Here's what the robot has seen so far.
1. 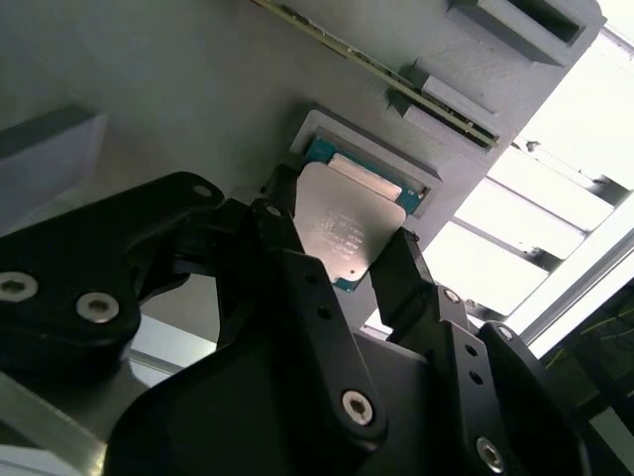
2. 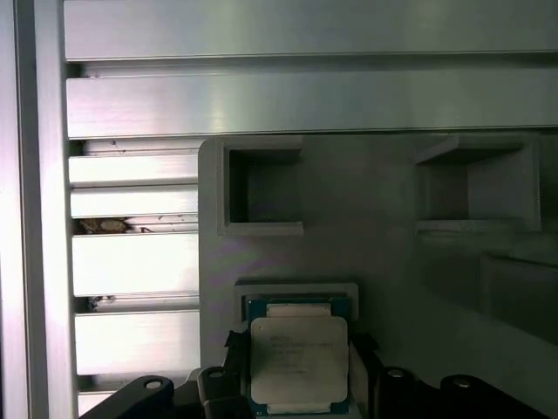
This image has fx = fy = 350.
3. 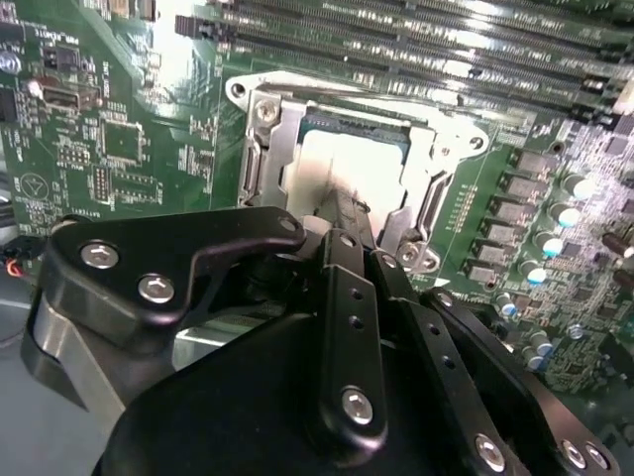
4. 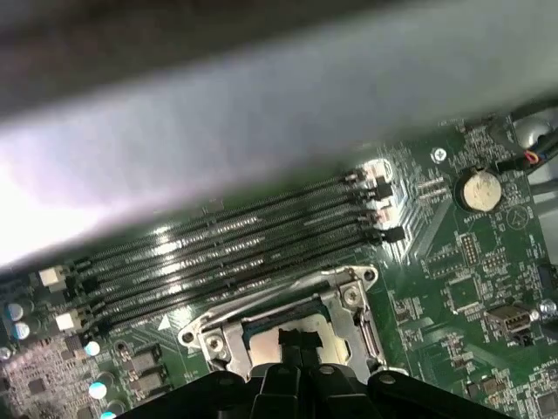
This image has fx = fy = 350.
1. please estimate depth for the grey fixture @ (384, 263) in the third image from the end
Approximately 171 mm.
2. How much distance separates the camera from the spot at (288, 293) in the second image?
Approximately 159 mm.
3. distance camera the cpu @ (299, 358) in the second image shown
Approximately 144 mm.
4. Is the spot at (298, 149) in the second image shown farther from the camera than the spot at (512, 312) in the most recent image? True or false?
False.
